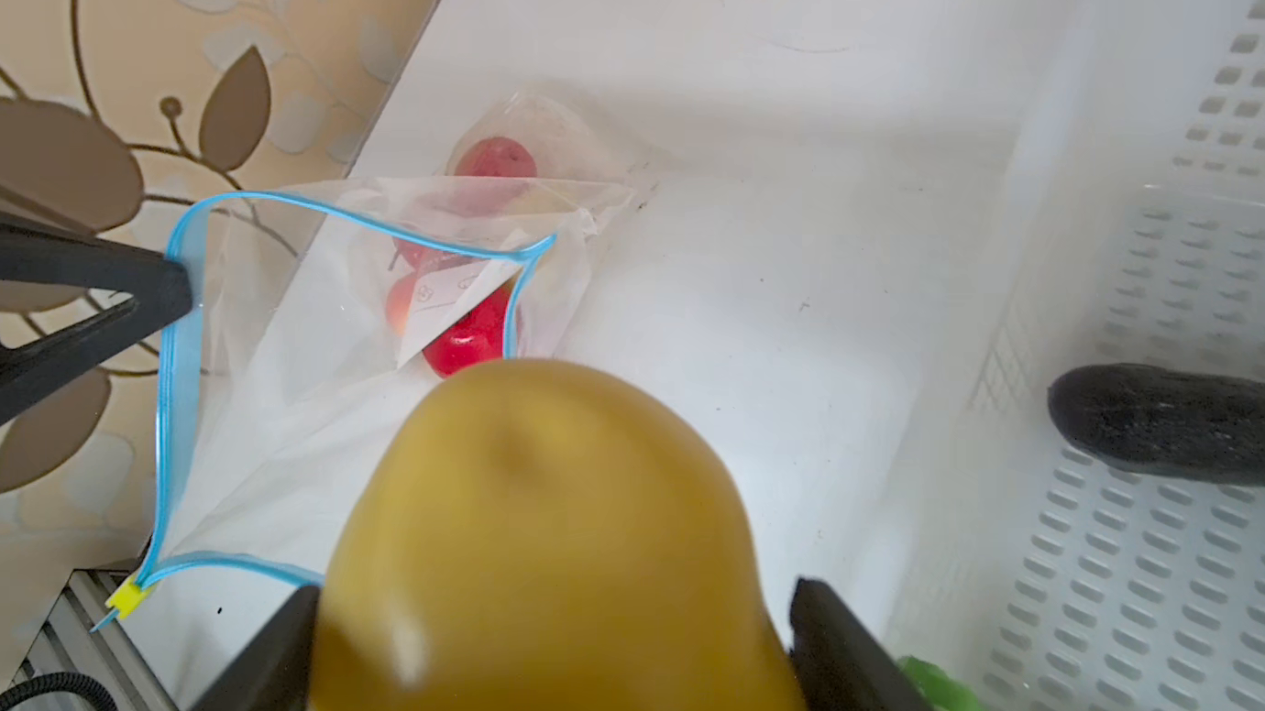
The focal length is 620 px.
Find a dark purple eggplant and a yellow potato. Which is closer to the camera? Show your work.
Dark purple eggplant: pixel (1207, 429), depth ≈ 22.4 cm
Yellow potato: pixel (553, 681), depth ≈ 6.9 cm
Depths: 6.9 < 22.4
Closer to the camera: yellow potato
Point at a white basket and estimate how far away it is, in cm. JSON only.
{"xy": [1182, 631], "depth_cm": 23.3}
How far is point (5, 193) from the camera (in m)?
0.46
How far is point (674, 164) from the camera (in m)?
0.43
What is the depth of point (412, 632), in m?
0.07
